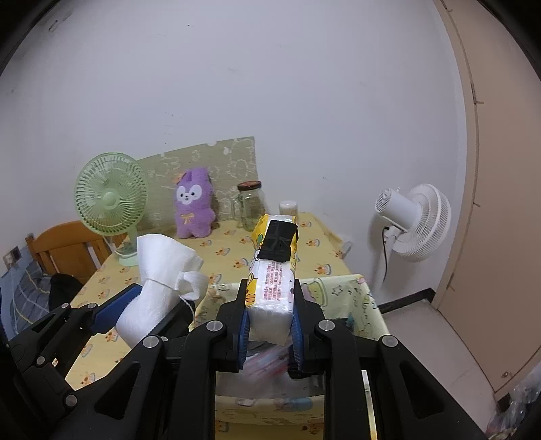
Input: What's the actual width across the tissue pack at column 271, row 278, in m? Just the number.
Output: 0.023
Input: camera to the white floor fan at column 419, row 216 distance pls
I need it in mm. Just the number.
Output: 570
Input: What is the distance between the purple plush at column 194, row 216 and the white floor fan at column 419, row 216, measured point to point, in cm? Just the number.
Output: 74.0
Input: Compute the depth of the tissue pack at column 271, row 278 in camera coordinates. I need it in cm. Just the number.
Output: 10.2
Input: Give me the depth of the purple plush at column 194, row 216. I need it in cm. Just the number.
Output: 61.2
